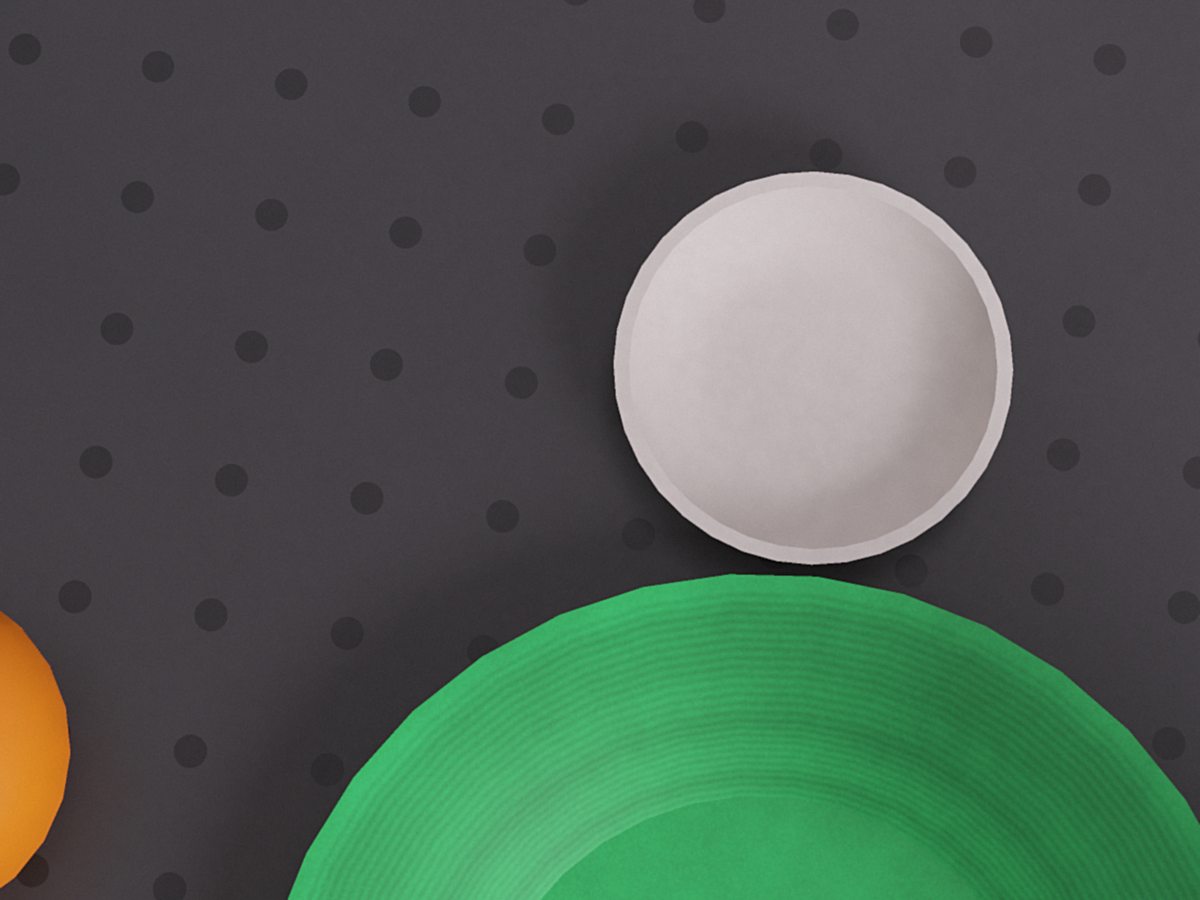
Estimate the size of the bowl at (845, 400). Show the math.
True size ≈ 7.8 cm
Opposite edges: (673, 228), (952, 507)
Size in pixels = sqrt((952 - 673)^2 + (507 - 228)^2) = 395 px
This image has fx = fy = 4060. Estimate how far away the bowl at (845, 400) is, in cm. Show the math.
Distance from the camera = focal length * true size / size in pixels = 4060 * 7.8 / 395 = 80.2 cm
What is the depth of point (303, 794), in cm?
80.5
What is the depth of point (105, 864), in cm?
80.3
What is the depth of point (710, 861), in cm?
79.9
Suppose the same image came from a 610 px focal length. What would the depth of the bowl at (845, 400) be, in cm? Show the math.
Distance from the camera = focal length * true size / size in pixels = 610 * 7.8 / 395 = 12.0 cm
